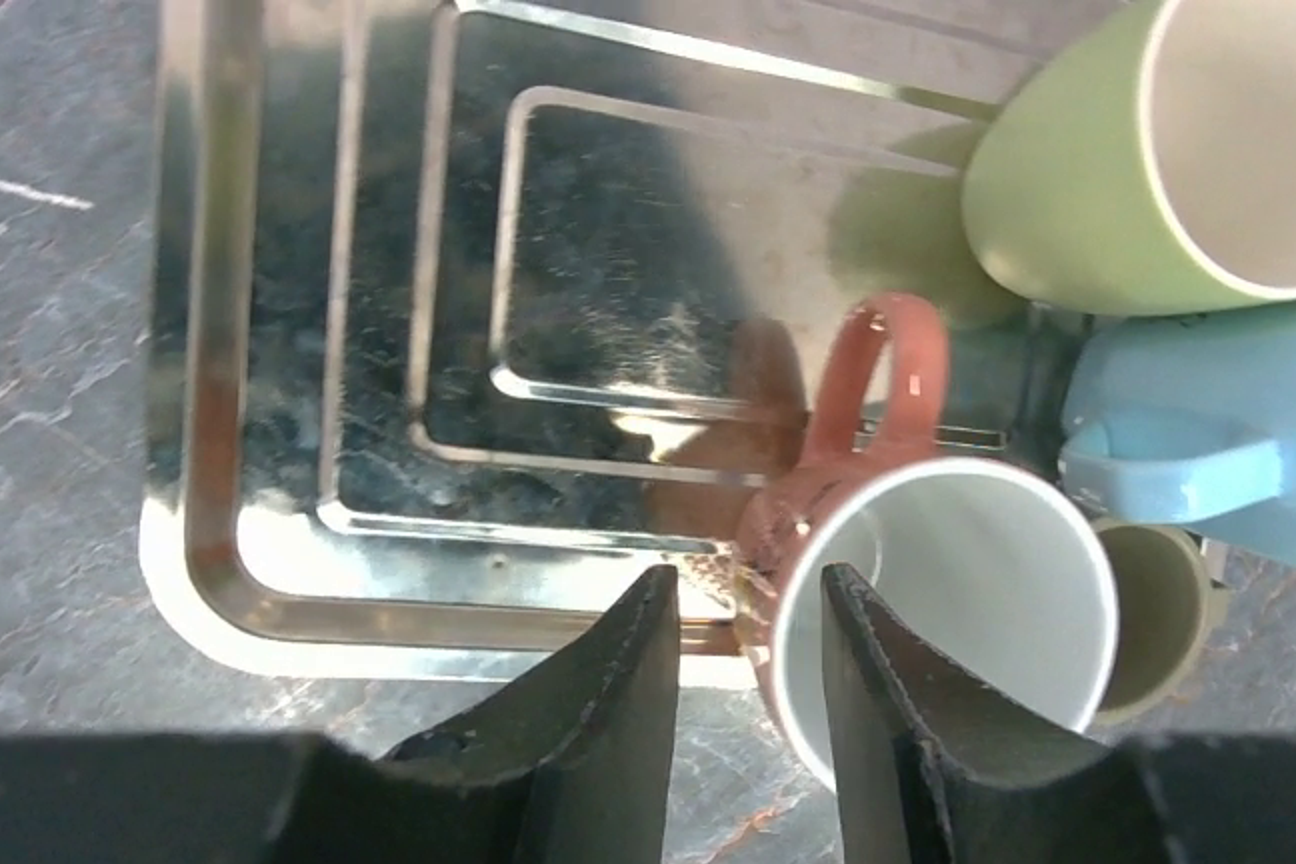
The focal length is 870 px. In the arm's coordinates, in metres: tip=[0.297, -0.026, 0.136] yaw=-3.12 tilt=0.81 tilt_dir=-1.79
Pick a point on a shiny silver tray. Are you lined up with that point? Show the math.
Shiny silver tray: at (537, 219)
Spot straight below the gripper: (659, 498)
Error right in the picture ≈ -0.035 m
Error up in the picture ≈ 0.083 m
Picture right, in the arm's axes = (cos(yaw), sin(yaw)) = (cos(-3.12), sin(-3.12)) = (-1.000, -0.022)
Picture up, in the arm's axes = (-sin(yaw), cos(yaw)) = (0.022, -1.000)
Move = error right * picture right + error up * picture up = -0.035 * (-1.000, -0.022) + 0.083 * (0.022, -1.000) = (0.037, -0.082) m
New position = tip + move = (0.297, -0.026) + (0.037, -0.082) = (0.334, -0.108) m
Length of the move = sqrt(0.037^2 + (-0.082)^2) = 0.090 m
Lined up (within 0.02 m)? 0.090 >= 0.02, so no
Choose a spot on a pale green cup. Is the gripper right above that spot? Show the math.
Pale green cup: at (1197, 171)
Spot straight below the gripper: (659, 498)
Error right in the picture ≈ 0.151 m
Error up in the picture ≈ 0.097 m
Picture right, in the arm's axes = (cos(yaw), sin(yaw)) = (cos(-3.12), sin(-3.12)) = (-1.000, -0.022)
Picture up, in the arm's axes = (-sin(yaw), cos(yaw)) = (0.022, -1.000)
Move = error right * picture right + error up * picture up = 0.151 * (-1.000, -0.022) + 0.097 * (0.022, -1.000) = (-0.149, -0.100) m
New position = tip + move = (0.297, -0.026) + (-0.149, -0.100) = (0.148, -0.126) m
Length of the move = sqrt((-0.149)^2 + (-0.100)^2) = 0.179 m
Lined up (within 0.02 m)? 0.179 >= 0.02, so no
